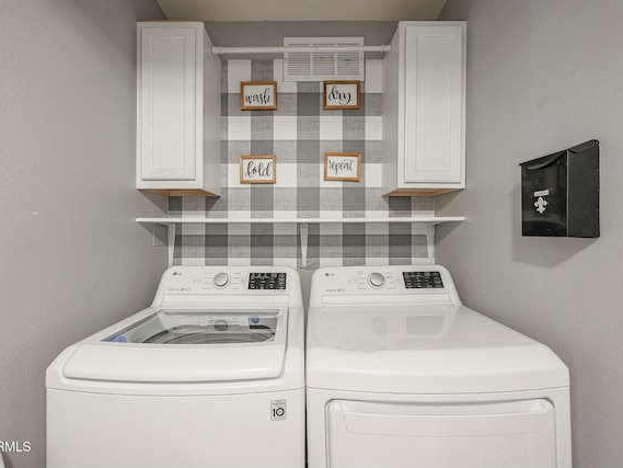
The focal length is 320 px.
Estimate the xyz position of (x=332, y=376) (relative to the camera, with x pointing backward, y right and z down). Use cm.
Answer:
(-86, 5, 38)

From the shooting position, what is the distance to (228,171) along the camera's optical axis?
1.90 meters

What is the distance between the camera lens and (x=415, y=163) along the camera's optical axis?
1.59 m

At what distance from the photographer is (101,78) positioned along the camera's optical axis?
127 centimetres

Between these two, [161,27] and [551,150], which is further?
[161,27]

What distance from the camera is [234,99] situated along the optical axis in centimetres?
190

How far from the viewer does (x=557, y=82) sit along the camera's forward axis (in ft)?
3.29

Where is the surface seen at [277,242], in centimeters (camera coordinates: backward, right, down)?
(-192, -21, 5)

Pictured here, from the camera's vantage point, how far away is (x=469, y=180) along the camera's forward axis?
1.57 metres

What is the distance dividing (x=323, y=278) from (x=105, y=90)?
4.17 ft

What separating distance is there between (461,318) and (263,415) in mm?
882

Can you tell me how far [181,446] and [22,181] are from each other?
87 cm

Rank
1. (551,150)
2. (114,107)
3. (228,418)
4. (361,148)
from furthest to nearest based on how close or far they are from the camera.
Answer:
(361,148)
(114,107)
(551,150)
(228,418)

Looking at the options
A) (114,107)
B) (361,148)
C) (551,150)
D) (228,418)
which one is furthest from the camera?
(361,148)

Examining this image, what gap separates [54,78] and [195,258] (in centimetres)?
112

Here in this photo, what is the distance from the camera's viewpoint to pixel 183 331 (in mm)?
1292

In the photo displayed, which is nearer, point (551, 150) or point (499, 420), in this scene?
point (499, 420)

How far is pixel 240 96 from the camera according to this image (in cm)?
189

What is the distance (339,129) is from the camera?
1921mm

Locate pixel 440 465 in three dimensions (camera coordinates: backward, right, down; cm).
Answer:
(-84, 34, 60)

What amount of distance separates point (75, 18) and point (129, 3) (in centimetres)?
46

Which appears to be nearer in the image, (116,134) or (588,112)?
(588,112)

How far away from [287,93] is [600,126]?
1490 millimetres
